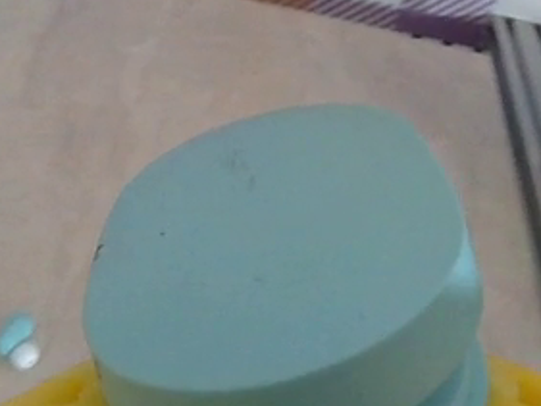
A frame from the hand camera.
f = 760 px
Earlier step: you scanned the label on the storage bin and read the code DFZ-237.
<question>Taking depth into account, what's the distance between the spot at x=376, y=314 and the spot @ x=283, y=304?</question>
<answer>0.8 cm</answer>
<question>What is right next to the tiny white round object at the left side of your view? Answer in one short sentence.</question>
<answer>A small light-blue object is right next to it.</answer>
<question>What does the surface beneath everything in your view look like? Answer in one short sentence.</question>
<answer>It is a plain, light beige or pinkish-tan surface.</answer>
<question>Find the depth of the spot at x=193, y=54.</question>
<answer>57.6 cm</answer>
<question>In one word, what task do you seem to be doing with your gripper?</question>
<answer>Grasping</answer>
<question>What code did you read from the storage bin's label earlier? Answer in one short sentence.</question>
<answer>The code on the storage bin's label was DFZ-237.</answer>
